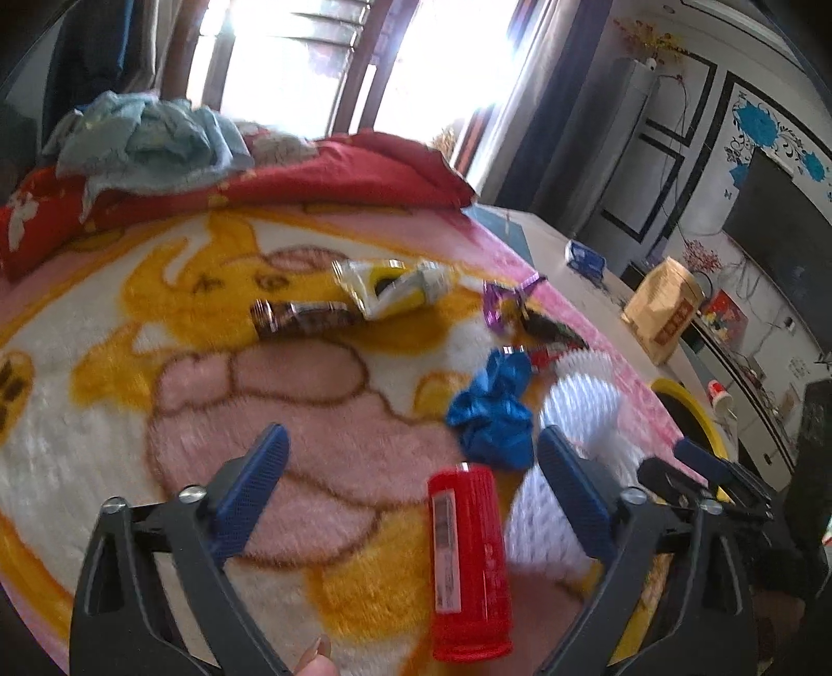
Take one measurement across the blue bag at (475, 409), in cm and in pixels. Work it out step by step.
Physical span ≈ 5.1 cm
Opposite edges: (447, 409), (528, 409)
Span in pixels = 528 - 447 = 81 px
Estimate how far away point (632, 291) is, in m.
1.11
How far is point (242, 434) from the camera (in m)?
0.14
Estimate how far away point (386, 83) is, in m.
1.21
